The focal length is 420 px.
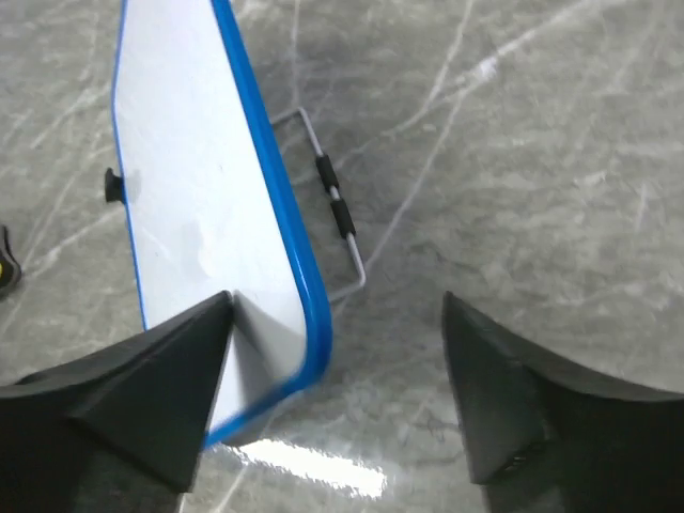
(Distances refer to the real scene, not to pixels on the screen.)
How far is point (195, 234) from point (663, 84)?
27.4 cm

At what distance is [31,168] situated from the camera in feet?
1.324

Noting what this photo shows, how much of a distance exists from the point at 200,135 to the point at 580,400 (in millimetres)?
159

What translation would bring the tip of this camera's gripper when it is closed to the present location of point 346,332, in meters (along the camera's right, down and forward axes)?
(0.003, 0.031, 0.113)

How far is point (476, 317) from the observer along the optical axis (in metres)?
0.119

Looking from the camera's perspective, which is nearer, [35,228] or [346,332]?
[346,332]

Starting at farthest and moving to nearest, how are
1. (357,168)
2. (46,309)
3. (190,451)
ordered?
(46,309), (357,168), (190,451)

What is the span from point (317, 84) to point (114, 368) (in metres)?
0.285

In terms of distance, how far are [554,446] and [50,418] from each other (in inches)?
3.14

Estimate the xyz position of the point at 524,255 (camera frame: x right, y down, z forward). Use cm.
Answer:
(10.1, 0.1, 24.2)

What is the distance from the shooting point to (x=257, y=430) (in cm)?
26.4

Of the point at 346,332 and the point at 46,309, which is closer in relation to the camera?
the point at 346,332

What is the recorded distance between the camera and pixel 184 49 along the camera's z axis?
180mm

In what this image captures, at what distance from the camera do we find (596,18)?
267mm

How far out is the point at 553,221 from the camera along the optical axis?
242 mm

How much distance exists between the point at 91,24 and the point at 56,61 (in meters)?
0.054

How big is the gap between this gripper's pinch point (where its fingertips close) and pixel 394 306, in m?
0.114

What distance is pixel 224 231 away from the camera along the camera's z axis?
0.152 metres

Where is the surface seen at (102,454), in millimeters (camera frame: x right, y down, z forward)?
(-45, 36, 75)

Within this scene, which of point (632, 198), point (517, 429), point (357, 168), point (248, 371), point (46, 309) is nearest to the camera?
point (517, 429)

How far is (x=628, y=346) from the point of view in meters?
0.214

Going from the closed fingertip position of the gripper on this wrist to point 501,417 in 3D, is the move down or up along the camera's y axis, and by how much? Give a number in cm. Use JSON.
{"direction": "down", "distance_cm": 1.8}

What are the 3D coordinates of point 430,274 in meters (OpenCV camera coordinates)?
(0.049, 0.012, 0.256)

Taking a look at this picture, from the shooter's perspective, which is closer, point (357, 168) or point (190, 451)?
point (190, 451)

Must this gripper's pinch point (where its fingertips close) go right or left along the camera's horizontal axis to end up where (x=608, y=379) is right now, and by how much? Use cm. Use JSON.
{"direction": "right", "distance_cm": 5.3}

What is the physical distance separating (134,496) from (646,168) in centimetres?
27.7

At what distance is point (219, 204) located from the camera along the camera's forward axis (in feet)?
0.508
